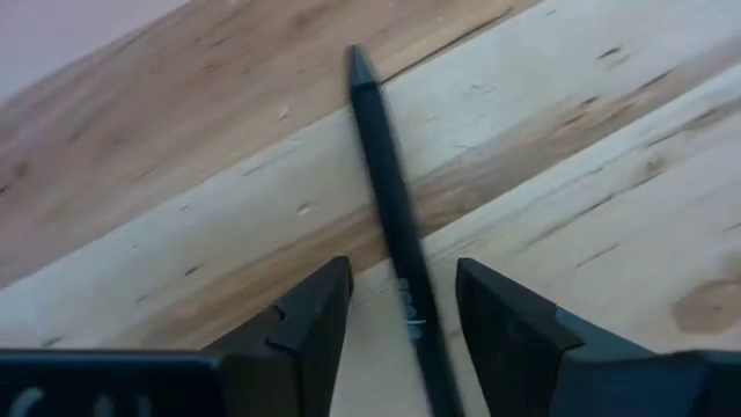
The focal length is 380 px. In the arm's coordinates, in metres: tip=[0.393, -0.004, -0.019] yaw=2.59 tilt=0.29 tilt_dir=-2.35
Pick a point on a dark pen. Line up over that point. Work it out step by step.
Dark pen: pixel (388, 220)
Going straight down, the gripper lands at: (407, 277)
Error right in the image: about -0.007 m
Error up in the image: about 0.017 m
Image right, in the arm's axes = (cos(yaw), sin(yaw)) = (cos(2.59), sin(2.59)) = (-0.852, 0.524)
Image up, in the arm's axes = (-sin(yaw), cos(yaw)) = (-0.524, -0.852)
Move = error right * image right + error up * image up = -0.007 * (-0.852, 0.524) + 0.017 * (-0.524, -0.852) = (-0.003, -0.018) m
New position = tip + move = (0.393, -0.004) + (-0.003, -0.018) = (0.390, -0.022) m
Length of the move = sqrt((-0.003)^2 + (-0.018)^2) = 0.018 m
Lined up before moving (within 0.02 m)? 0.018 < 0.02, so yes
